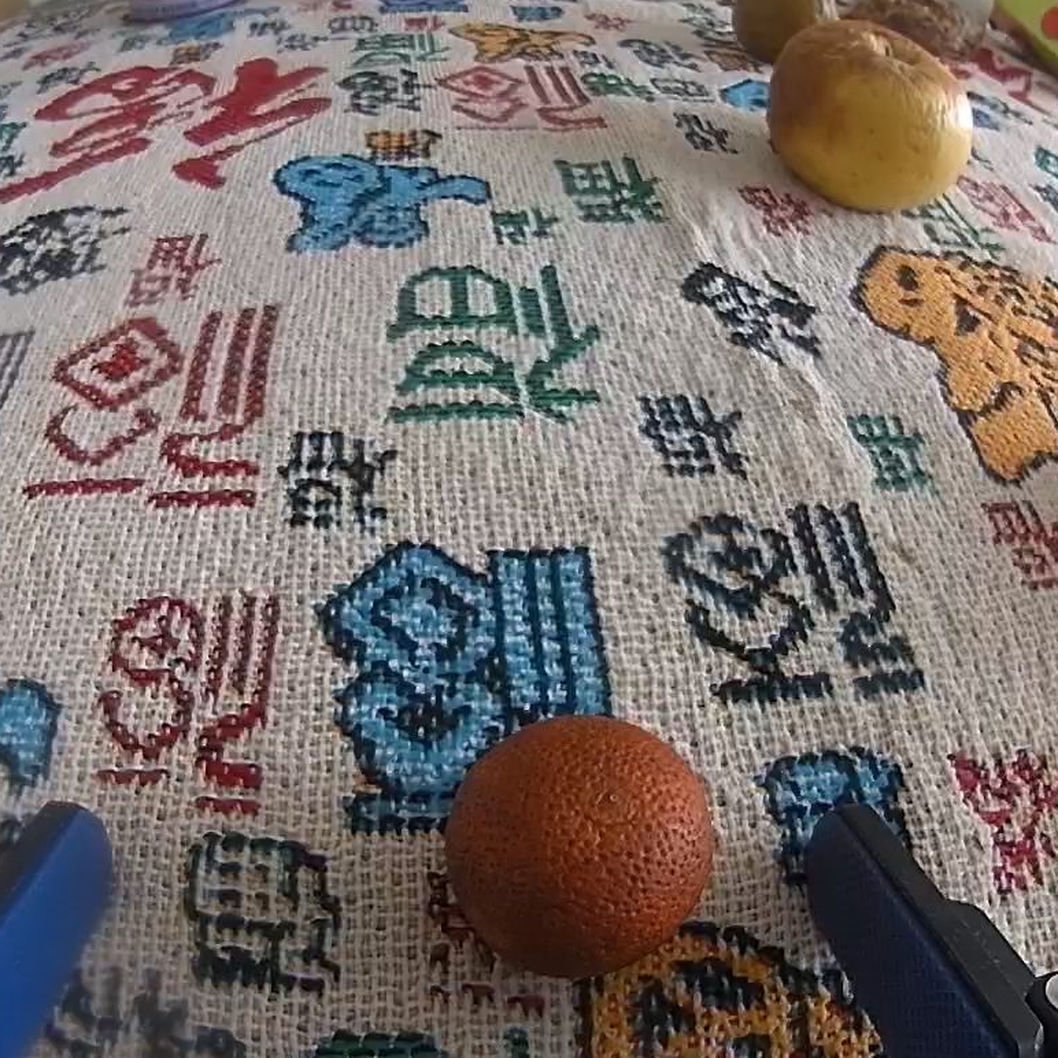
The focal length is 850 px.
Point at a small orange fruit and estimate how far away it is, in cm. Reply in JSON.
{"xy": [577, 847], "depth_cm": 8.7}
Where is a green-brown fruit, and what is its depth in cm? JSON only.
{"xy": [783, 11], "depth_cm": 27.2}
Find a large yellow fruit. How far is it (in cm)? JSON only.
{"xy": [869, 114], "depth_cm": 18.5}
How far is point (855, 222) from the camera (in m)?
0.21
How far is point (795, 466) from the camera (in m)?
0.15
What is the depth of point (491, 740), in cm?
12.3
